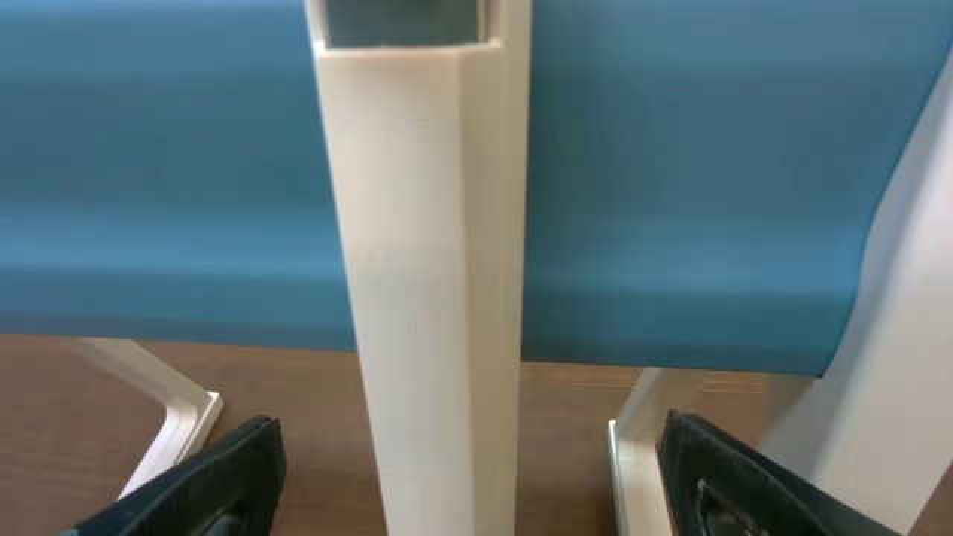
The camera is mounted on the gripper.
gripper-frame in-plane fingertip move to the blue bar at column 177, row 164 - 6 centimeters left, 5 centimeters up.
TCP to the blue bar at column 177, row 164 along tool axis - 2 centimeters.
